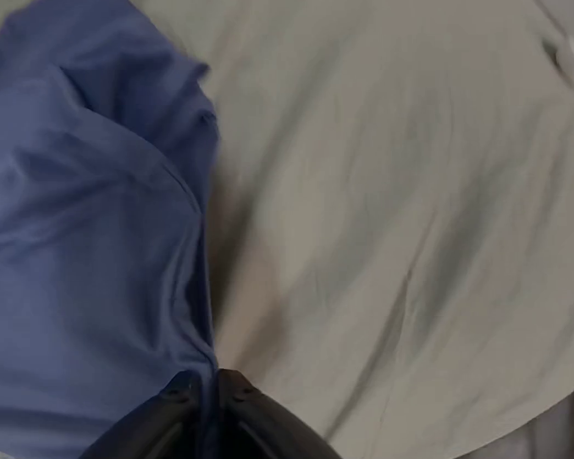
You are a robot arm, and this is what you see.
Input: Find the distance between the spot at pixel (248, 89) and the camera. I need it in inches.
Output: 6.7 inches
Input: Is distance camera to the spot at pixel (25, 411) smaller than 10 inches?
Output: yes
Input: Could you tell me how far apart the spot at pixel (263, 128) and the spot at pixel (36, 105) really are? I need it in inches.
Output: 5.5 inches
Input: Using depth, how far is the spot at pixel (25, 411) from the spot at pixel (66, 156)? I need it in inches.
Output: 6.3 inches
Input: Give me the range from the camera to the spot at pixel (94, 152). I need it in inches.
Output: 5.6 inches
